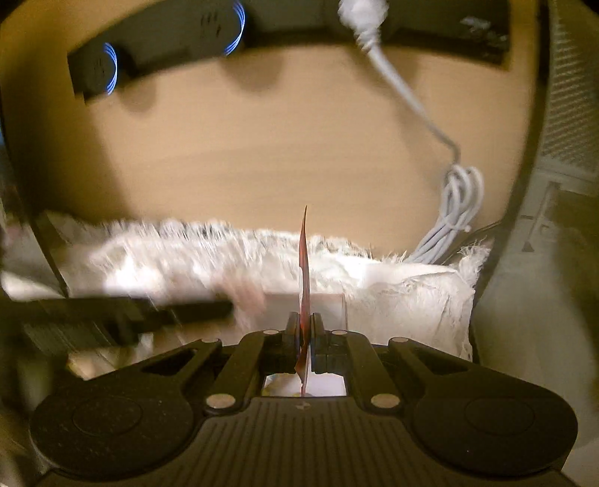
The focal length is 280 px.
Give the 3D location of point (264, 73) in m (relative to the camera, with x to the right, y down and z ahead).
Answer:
(-0.041, -0.175, 0.224)

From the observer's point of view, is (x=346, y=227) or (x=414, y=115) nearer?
(x=414, y=115)

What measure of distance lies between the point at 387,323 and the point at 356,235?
0.377ft

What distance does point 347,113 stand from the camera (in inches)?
9.60

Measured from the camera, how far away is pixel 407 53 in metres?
0.190

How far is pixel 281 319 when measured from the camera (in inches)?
11.50

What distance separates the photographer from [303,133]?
26.5 centimetres

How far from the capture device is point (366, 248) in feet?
1.146

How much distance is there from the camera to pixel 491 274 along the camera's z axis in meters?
0.236

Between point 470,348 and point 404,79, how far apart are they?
27.6 cm

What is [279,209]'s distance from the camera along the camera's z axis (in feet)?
1.087

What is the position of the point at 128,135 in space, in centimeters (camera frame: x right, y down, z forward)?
(-22.8, -15.4, 28.1)

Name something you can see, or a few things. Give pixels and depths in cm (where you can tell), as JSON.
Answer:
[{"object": "thin red packet", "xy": [305, 262]}, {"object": "wooden back wall", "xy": [299, 142], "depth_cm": 27.2}]

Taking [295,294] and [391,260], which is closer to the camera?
[295,294]

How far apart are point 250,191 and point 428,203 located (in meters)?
0.208

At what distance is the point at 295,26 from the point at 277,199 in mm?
196

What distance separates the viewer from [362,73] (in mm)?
214

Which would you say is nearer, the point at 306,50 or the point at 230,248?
the point at 306,50
